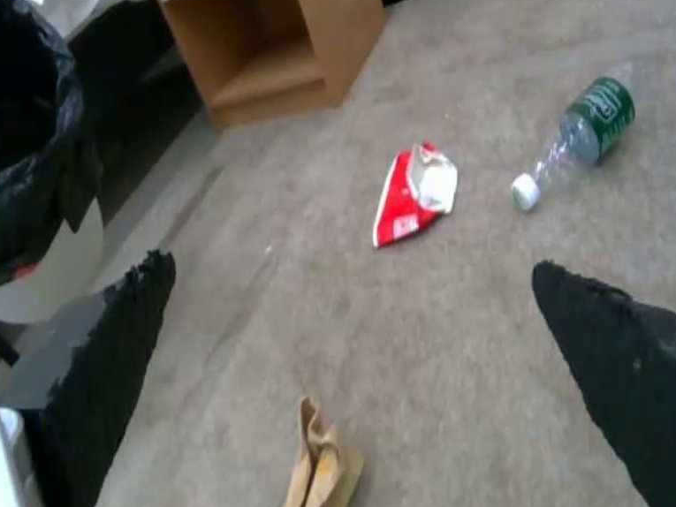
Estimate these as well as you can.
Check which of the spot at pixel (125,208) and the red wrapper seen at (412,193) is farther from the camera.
The spot at pixel (125,208).
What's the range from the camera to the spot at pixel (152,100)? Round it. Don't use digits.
One hundred sixty-six centimetres.
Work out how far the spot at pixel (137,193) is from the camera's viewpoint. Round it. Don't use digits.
One hundred sixteen centimetres.
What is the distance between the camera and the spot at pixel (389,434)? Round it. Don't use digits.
Forty-five centimetres.
